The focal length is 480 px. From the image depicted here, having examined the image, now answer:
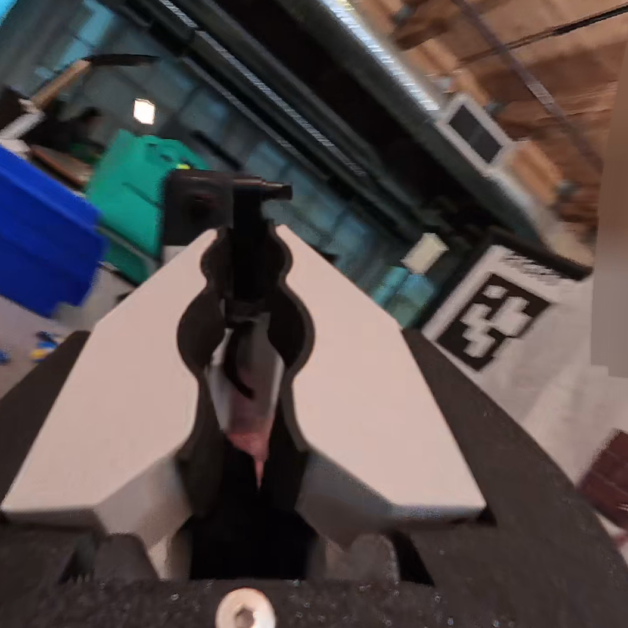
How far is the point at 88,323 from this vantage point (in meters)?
0.522

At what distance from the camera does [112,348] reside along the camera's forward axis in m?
0.088

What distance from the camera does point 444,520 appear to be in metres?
0.068

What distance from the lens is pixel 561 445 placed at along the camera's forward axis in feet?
1.063

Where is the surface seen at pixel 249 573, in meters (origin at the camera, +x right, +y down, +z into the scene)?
(-0.034, 0.126, 0.240)

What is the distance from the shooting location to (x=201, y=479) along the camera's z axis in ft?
0.235

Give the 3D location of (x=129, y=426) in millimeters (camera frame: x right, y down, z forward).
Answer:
(-30, 18, 73)

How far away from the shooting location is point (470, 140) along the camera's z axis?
13.379ft

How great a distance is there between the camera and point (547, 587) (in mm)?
62

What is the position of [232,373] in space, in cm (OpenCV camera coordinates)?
(-3.9, 2.6, 21.6)

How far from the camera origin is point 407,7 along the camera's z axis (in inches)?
166.39

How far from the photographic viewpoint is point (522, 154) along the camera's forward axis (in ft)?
16.405
